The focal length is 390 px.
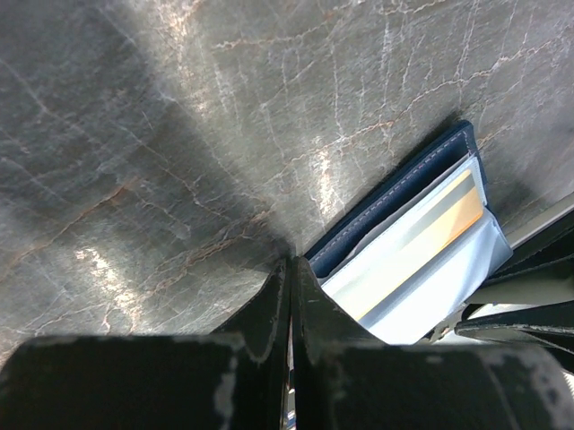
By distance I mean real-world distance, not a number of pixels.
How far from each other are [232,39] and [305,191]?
0.187ft

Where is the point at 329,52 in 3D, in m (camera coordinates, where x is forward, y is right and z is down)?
(0.097, 0.011, -0.041)

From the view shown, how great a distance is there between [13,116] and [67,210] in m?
0.024

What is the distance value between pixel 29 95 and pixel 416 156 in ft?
0.399

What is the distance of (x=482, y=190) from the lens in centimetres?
17.3

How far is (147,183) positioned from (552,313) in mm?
214

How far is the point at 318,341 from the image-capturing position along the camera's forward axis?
0.072 m

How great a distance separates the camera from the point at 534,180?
238 mm

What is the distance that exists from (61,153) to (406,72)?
0.094 metres

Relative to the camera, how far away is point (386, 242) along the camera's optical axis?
162 mm

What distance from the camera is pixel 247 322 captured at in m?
0.085

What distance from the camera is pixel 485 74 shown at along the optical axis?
0.137m

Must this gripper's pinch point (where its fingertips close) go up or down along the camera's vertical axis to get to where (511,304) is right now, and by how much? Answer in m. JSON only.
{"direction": "down", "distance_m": 0.042}

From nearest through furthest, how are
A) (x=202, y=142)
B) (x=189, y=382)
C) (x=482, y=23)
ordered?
(x=189, y=382)
(x=202, y=142)
(x=482, y=23)

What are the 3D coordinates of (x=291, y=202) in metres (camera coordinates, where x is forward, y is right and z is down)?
(0.128, 0.002, -0.004)

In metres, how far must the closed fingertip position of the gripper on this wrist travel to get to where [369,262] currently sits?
0.038

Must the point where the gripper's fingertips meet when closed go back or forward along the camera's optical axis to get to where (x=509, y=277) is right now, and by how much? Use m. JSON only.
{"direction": "forward", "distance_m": 0.080}

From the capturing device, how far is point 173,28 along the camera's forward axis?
75 millimetres

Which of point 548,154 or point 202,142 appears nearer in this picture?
point 202,142

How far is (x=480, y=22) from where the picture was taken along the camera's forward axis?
0.118m

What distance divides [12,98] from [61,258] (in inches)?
1.66

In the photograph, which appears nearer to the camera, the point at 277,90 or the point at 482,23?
the point at 277,90

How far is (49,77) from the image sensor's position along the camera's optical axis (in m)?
0.070

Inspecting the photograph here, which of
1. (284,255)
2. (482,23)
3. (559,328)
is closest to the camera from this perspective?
(482,23)

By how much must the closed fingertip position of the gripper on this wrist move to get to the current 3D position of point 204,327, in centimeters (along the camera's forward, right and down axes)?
(0.2, -3.3, 2.5)

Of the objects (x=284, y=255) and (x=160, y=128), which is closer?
(x=160, y=128)

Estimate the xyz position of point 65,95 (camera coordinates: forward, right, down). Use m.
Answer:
(0.073, -0.041, -0.022)
